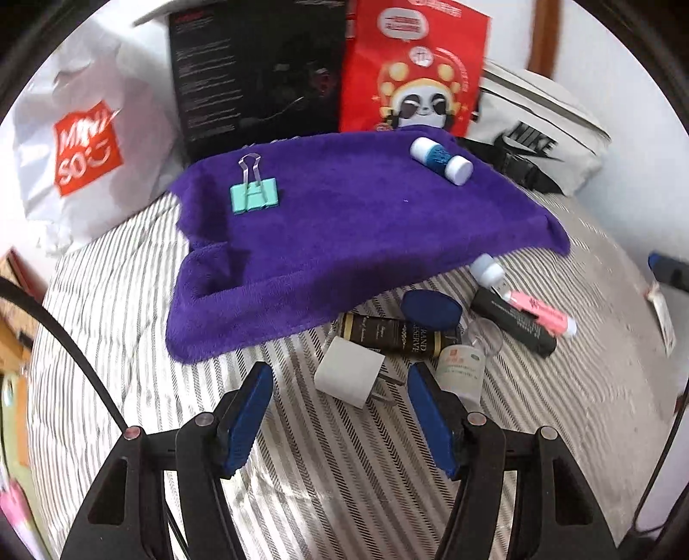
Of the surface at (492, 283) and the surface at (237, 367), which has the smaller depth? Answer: The surface at (237, 367)
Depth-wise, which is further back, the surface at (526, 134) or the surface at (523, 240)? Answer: The surface at (526, 134)
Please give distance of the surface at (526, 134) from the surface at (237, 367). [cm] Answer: Around 52.1 cm
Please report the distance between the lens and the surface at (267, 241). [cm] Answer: Around 20.3 cm
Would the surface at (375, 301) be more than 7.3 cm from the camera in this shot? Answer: Yes
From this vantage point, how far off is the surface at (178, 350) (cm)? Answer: Around 13.8 cm
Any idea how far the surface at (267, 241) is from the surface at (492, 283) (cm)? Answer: Around 18.0 cm
